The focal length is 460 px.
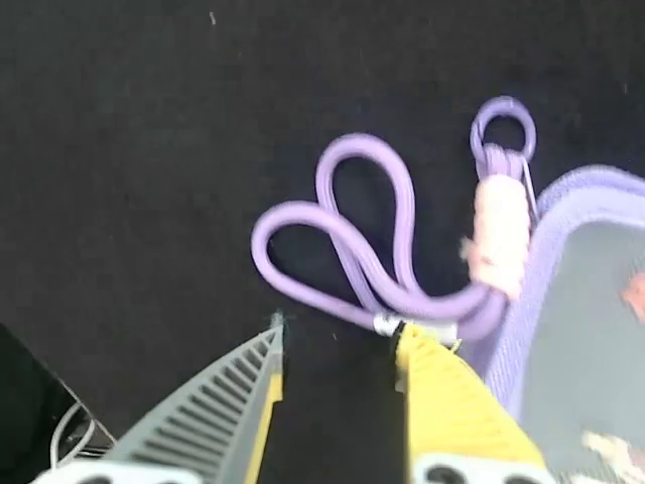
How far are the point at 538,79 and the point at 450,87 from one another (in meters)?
0.028

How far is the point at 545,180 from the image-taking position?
0.520ft

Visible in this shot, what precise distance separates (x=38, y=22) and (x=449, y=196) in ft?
0.483

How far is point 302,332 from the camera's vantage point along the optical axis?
0.180 metres

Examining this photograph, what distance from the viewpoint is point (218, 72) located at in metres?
0.151

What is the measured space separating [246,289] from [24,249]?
0.084 metres

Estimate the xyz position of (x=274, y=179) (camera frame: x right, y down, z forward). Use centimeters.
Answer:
(-1.3, -2.1, 16.2)

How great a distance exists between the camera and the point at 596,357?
17.7 cm

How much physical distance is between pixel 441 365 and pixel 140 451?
6.8 cm

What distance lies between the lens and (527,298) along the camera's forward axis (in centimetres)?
14.8

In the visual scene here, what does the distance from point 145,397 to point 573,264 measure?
0.175m

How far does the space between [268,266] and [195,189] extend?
0.038m

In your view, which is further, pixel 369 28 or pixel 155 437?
pixel 369 28

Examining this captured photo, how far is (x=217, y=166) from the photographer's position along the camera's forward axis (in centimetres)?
16.1

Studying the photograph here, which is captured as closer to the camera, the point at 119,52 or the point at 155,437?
the point at 155,437

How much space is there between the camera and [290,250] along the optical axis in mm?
168

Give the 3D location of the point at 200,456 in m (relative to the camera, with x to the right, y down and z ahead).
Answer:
(-0.020, 0.040, 0.084)

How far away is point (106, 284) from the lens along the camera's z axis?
6.90 inches

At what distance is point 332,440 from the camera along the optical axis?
0.646 feet

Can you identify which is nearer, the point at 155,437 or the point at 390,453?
the point at 155,437

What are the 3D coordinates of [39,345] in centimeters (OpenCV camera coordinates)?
(-10.9, 4.3, 18.5)
